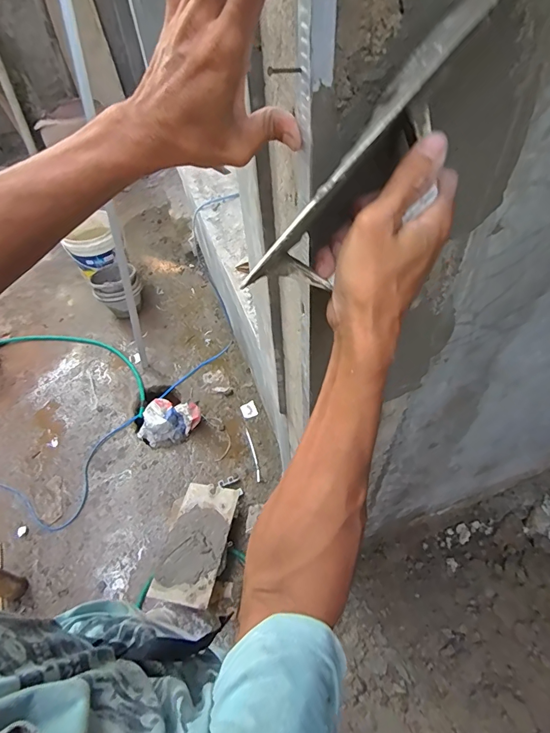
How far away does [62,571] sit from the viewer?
1380 millimetres

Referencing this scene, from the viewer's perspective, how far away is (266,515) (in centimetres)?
31.6

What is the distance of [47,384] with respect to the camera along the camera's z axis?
6.359 ft

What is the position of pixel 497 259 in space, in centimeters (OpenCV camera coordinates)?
(25.0, -12.1, 44.2)

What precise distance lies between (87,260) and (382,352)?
233.6 cm

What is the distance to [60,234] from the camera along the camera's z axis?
1.030ft

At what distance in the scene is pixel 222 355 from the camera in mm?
2013

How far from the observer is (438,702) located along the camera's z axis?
3.600ft

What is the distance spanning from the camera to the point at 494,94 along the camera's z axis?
298 mm

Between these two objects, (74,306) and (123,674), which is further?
(74,306)

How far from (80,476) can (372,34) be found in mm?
1749

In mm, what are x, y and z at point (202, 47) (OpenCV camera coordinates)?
(-45, -198, 244)

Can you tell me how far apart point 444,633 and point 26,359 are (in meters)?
2.166

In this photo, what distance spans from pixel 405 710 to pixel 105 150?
4.806 feet

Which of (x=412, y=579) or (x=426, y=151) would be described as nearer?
(x=426, y=151)

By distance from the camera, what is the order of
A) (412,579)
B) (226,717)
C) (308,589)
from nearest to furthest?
1. (226,717)
2. (308,589)
3. (412,579)

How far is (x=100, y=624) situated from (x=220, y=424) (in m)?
1.300

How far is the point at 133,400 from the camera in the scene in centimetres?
188.3

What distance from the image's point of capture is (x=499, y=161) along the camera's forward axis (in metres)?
0.342

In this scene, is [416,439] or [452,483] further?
[452,483]

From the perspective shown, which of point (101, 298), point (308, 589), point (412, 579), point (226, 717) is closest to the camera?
point (226, 717)

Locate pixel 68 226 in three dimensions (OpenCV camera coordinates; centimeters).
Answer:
(-16.2, -11.0, 30.8)

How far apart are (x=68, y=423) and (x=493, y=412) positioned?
1.714 m
